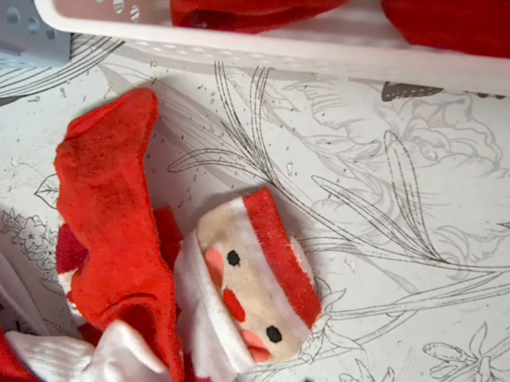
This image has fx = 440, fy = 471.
Give me the range from the camera to point (52, 92). In cm, please. No need to be exact. Number only.
=> 27
How far is point (72, 242) from where the picture was taken in cm? No need to be exact. Number only.
=> 25
Along the viewing direction, how far away is point (253, 259) in cm? No need to be exact. Number only.
=> 22
From the viewpoint of this shot, is point (31, 39) under 10 cm away?
=> No
how about point (6, 15), is it farther than 38 cm from the camera
=> No
Say the depth of point (149, 265). In cm, please. No need to be exact. Number only.
=> 21
